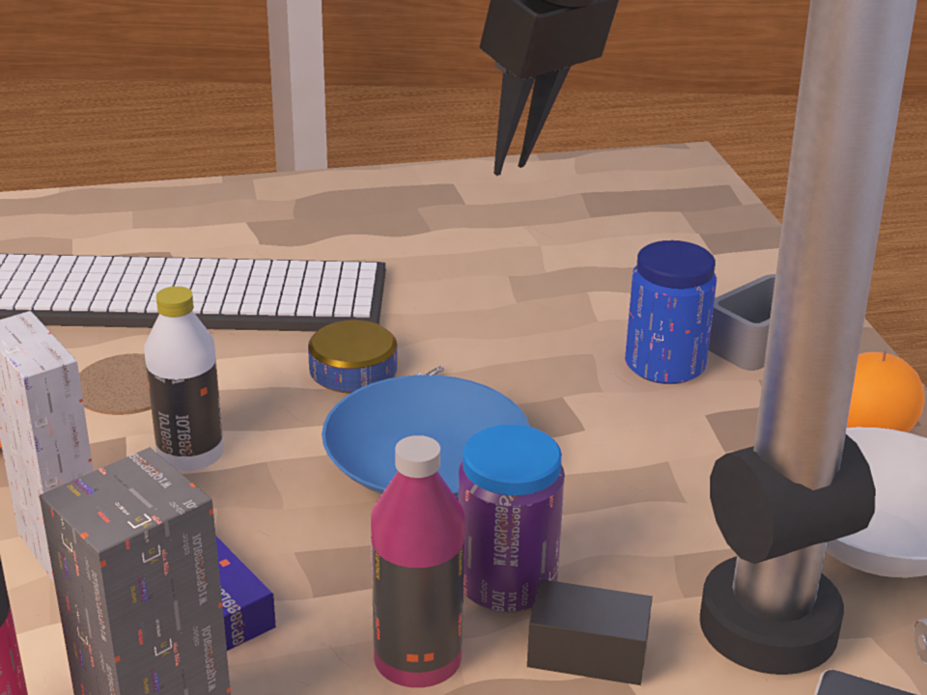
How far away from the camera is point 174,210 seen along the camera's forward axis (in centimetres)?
166.6

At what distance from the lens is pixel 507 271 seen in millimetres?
1553

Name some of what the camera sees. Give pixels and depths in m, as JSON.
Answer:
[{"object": "jar", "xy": [670, 312], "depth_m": 1.318}, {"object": "bottle", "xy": [417, 570], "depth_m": 0.962}]

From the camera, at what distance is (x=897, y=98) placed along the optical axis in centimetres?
84.5

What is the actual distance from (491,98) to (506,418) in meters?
3.164

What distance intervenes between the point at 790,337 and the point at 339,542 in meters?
0.424

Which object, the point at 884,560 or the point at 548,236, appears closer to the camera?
the point at 884,560

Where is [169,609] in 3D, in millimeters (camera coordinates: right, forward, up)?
(-179, 867, -160)

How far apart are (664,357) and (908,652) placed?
15.15 inches

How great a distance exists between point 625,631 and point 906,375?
408mm

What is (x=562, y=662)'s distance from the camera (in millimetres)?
1029

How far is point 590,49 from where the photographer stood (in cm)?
125.6

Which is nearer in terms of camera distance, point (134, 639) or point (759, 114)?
point (134, 639)

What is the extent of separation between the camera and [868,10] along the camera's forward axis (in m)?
0.806

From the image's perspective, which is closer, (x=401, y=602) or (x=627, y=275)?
(x=401, y=602)

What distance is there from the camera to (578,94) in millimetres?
4369

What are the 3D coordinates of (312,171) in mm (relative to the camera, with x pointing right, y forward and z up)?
(-188, 1766, 219)

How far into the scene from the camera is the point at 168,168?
385.6cm
